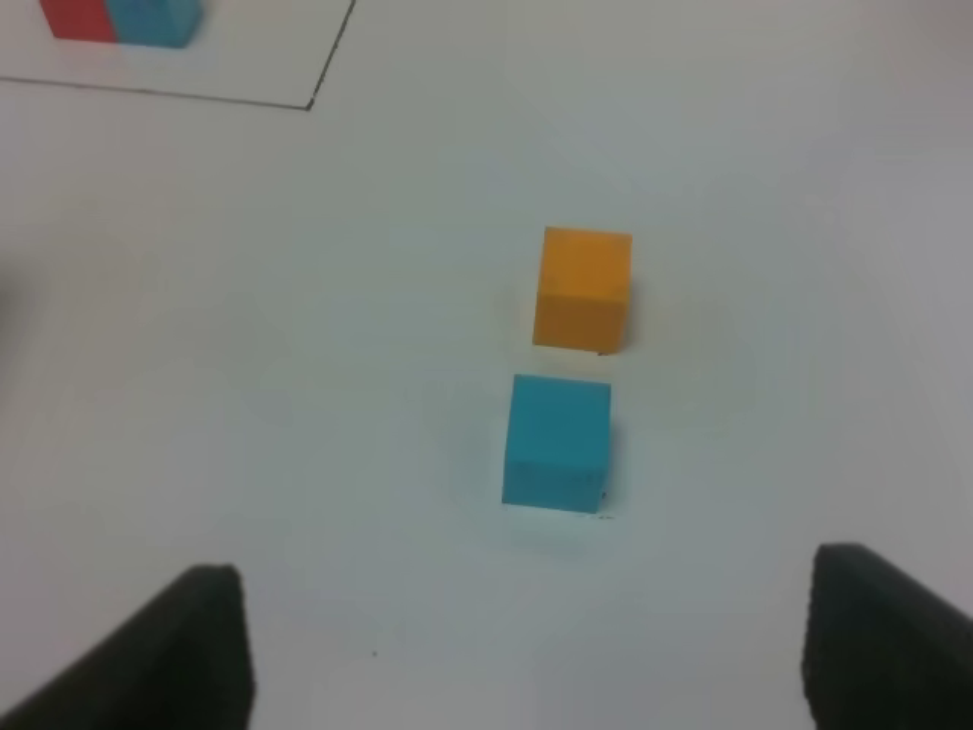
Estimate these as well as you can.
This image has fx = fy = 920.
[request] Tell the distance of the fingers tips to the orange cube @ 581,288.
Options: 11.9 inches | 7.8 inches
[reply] 11.9 inches
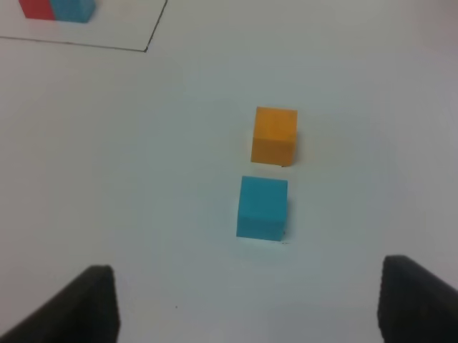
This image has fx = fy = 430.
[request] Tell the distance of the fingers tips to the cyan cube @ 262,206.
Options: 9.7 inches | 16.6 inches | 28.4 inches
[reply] 9.7 inches
